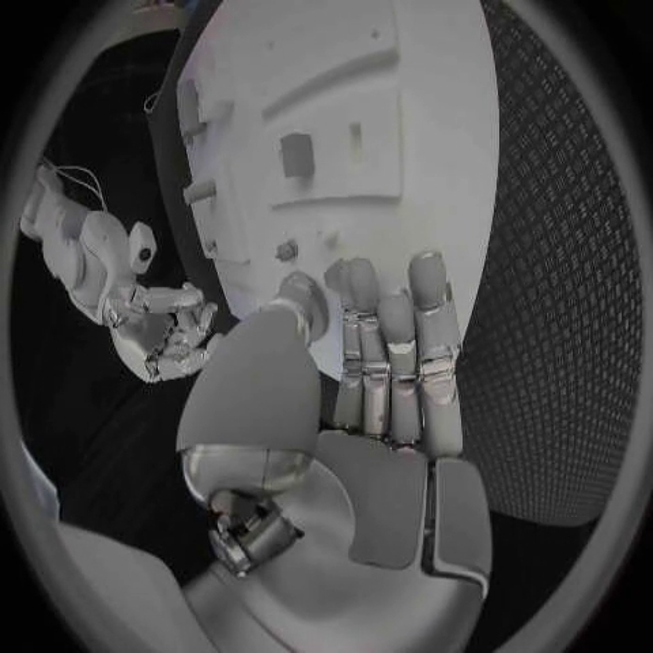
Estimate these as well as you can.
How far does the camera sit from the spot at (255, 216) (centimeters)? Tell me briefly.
Roughly 18 centimetres from the viewpoint.
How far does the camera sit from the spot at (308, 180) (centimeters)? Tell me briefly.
Roughly 12 centimetres from the viewpoint.
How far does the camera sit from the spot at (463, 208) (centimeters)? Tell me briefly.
Roughly 8 centimetres from the viewpoint.
